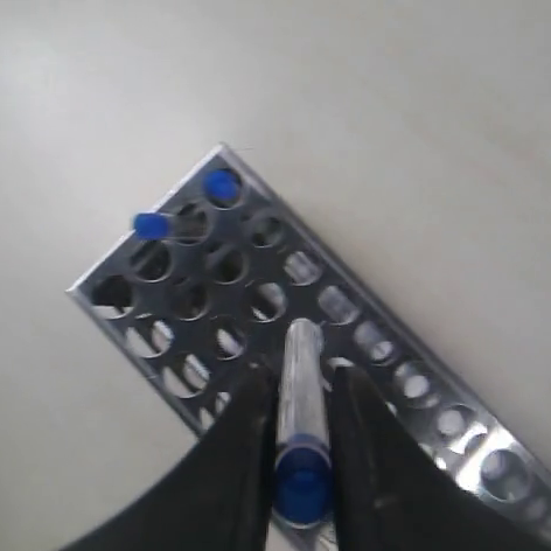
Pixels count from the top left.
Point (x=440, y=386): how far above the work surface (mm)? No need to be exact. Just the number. 85
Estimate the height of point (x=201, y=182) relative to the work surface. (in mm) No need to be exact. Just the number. 87
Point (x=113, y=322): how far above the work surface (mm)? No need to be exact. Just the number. 88
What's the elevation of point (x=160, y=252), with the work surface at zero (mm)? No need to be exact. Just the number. 84
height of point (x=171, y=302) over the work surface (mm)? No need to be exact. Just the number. 86
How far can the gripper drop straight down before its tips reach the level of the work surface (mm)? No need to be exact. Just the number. 236
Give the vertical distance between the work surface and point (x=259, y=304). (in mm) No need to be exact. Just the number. 82
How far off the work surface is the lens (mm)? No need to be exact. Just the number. 359
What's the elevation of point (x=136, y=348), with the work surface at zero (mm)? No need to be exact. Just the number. 87
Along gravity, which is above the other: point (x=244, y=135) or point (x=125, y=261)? point (x=125, y=261)
